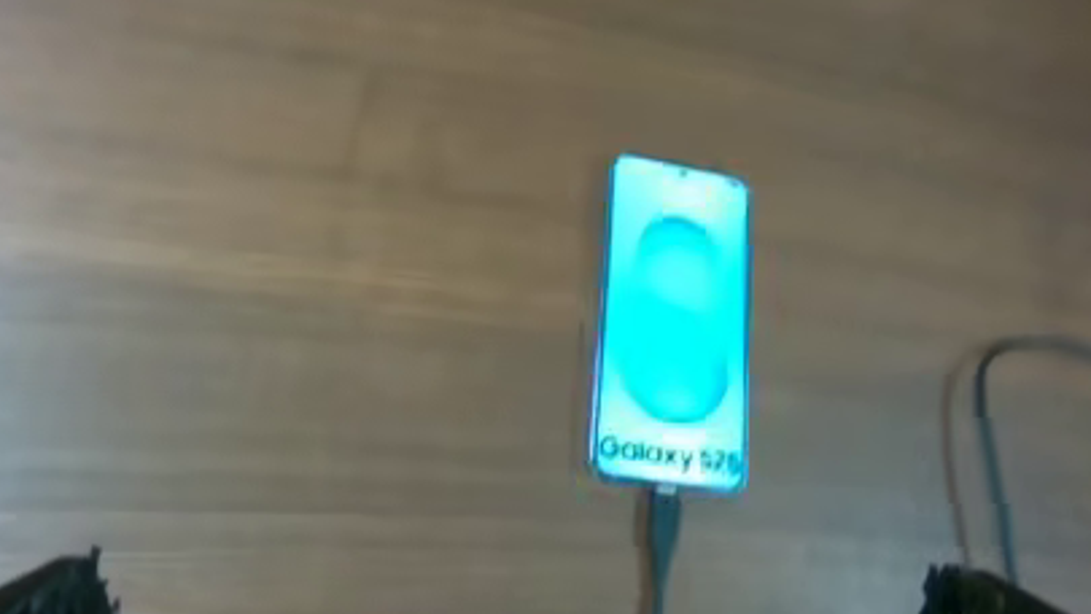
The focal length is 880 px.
If you measured the phone with a tape, what would you get along its longest side, in inches?
5.7
How far away does the phone sit from the point where this was shot, in inches?
15.3
